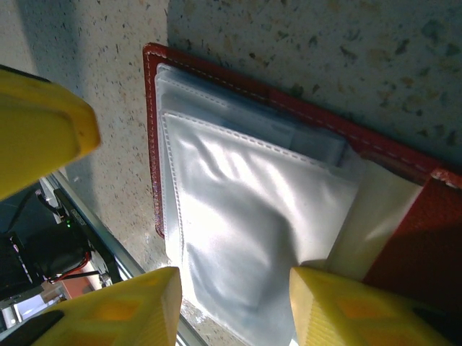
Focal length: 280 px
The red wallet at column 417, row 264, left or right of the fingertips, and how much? I'd say 4.1 centimeters to the right.
